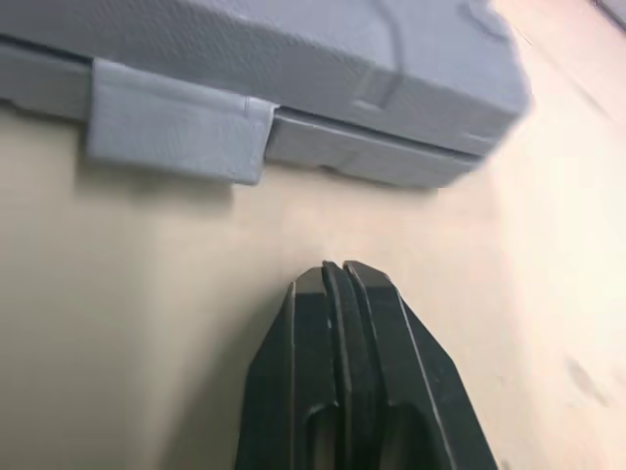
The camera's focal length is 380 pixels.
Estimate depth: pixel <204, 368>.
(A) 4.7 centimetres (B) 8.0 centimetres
(B) 8.0 centimetres
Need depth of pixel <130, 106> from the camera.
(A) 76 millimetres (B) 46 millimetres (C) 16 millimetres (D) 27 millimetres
(A) 76 millimetres
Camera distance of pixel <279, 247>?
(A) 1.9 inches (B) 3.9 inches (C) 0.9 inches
(B) 3.9 inches
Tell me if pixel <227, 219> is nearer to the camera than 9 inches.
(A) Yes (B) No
(A) Yes
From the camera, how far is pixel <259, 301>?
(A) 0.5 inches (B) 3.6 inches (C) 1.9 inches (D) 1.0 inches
(B) 3.6 inches
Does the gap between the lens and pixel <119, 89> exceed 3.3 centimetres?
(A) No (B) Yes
(B) Yes
